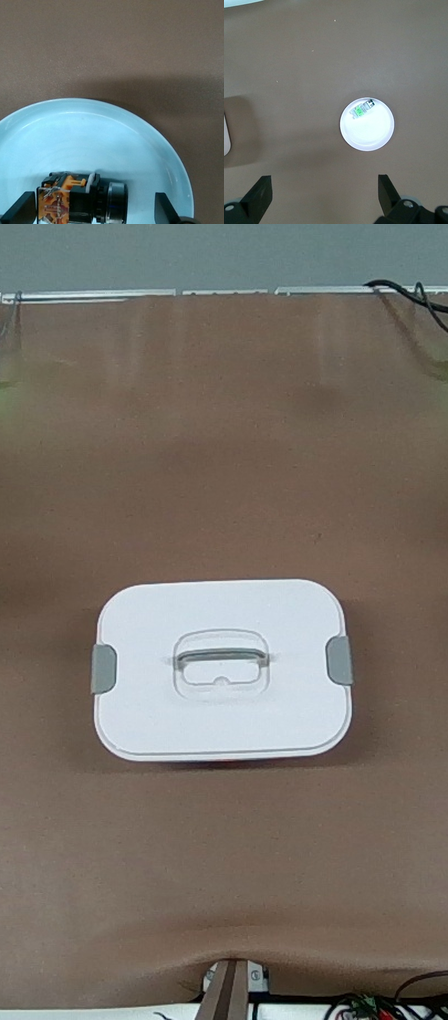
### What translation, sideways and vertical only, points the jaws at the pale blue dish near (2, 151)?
7.4 centimetres left, then 4.3 centimetres up

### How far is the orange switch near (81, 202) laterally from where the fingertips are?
0.8 centimetres left

